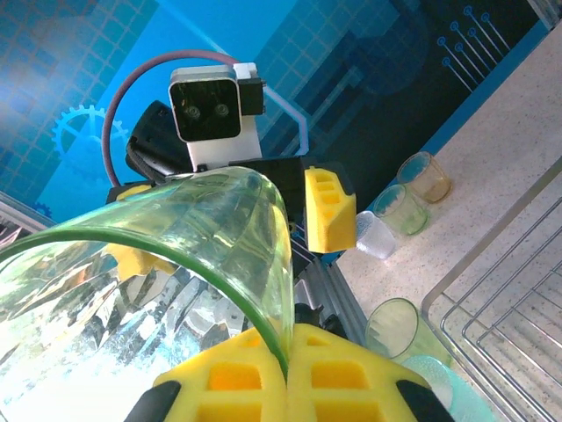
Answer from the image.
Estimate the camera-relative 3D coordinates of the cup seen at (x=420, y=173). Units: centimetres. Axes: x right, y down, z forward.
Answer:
24.6, -7.3, 61.1
